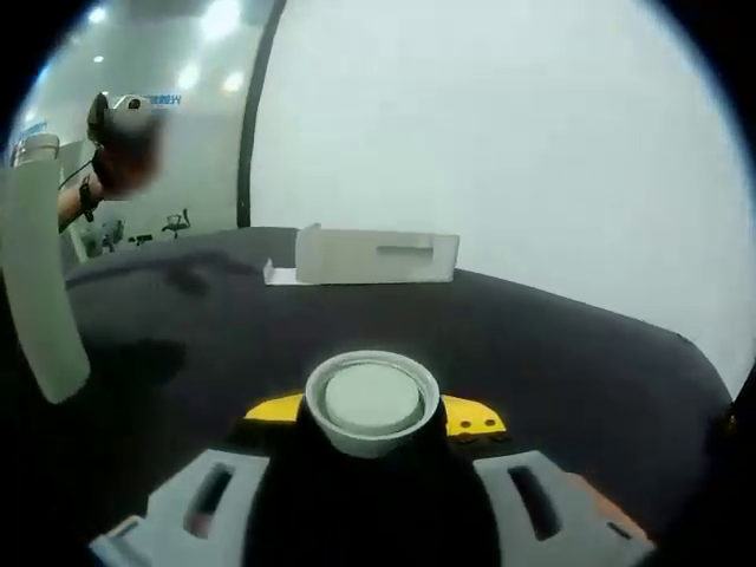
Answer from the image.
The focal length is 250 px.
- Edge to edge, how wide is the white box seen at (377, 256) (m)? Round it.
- The white box seen at (377, 256): about 0.06 m.
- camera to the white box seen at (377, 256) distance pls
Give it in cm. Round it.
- About 30 cm.
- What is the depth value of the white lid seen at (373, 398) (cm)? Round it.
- Maybe 10 cm.
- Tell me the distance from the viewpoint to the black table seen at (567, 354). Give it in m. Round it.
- Around 0.17 m.
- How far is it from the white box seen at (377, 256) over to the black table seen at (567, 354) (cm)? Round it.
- Roughly 23 cm in a straight line.
